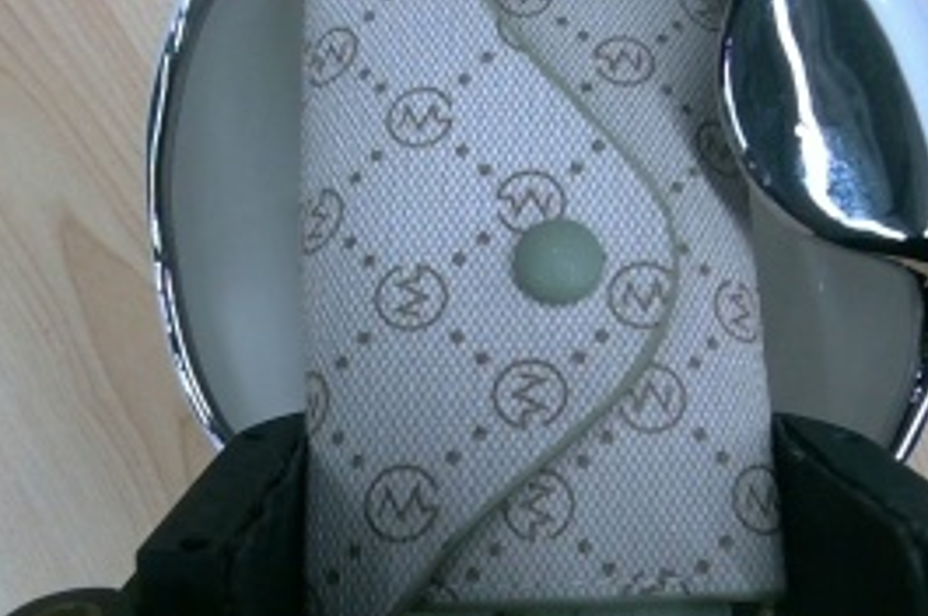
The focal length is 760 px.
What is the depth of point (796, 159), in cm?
9.1
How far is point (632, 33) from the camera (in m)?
0.091
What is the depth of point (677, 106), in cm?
9.0
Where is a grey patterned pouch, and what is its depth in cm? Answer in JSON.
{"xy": [544, 512], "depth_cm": 8.2}
